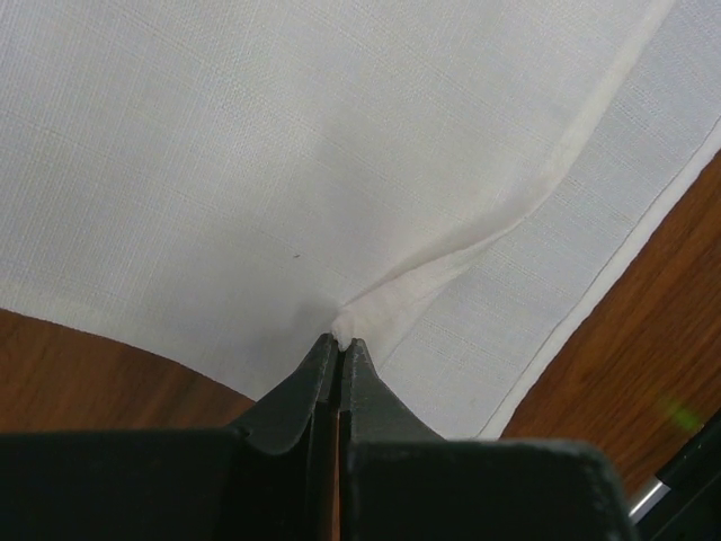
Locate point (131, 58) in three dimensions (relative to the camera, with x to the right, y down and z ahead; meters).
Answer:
(-0.070, -0.064, 0.128)

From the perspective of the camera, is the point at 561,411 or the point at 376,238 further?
the point at 561,411

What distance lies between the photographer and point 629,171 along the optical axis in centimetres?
16.7

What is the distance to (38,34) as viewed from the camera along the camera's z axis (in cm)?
12.2

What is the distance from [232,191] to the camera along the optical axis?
0.145 meters

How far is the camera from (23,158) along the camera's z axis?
132 millimetres

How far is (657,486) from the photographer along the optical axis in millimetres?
232

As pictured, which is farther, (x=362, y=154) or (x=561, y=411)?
(x=561, y=411)

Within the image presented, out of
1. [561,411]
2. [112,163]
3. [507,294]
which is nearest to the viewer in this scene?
[112,163]

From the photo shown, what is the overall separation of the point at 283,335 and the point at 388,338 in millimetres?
40

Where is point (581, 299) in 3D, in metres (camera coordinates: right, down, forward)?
(0.090, 0.011, 0.183)

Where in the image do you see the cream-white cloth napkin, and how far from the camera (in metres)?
(282, 169), 0.145 metres

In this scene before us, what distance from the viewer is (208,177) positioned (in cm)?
14.2

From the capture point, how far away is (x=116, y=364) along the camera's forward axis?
0.159 meters

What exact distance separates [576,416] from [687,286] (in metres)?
0.076

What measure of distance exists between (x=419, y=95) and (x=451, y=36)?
0.020m

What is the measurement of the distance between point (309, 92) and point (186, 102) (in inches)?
1.49

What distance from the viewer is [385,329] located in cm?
16.8
